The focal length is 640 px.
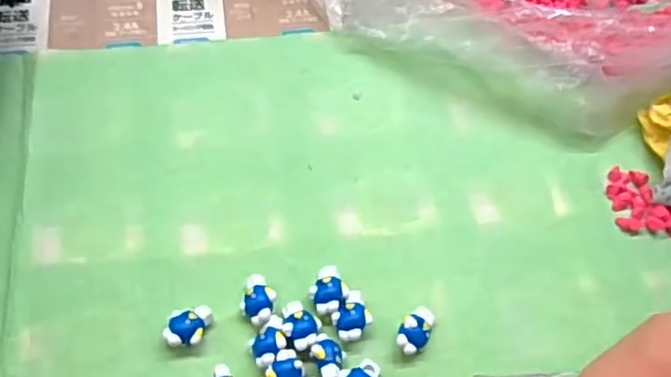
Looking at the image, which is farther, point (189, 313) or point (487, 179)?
point (487, 179)

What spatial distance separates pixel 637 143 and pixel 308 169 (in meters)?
0.174

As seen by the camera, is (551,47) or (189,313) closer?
(189,313)

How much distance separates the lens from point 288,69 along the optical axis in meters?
0.345

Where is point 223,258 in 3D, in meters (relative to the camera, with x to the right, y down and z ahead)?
(-0.052, 0.032, 0.299)

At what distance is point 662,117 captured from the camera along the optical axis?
32.8 cm

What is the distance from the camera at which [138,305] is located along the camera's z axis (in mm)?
287

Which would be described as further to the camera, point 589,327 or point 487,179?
point 487,179

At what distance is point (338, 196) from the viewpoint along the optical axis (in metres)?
0.314

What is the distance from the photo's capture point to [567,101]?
0.325 meters

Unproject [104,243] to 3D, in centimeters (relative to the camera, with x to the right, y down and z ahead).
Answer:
(-10.7, 2.5, 29.7)

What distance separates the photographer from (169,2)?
1.189 ft

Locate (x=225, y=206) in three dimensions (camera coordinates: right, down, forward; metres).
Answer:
(-0.053, 0.009, 0.310)

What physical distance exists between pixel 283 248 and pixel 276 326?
0.041 m

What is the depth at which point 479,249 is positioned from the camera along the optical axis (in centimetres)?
30.6

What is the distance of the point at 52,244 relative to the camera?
0.294 meters

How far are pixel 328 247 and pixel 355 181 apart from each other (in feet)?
0.122

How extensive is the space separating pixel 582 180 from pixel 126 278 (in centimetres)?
22.8

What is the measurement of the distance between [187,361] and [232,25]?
184 millimetres

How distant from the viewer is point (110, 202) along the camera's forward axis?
306mm

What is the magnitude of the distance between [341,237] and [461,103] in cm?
10.1
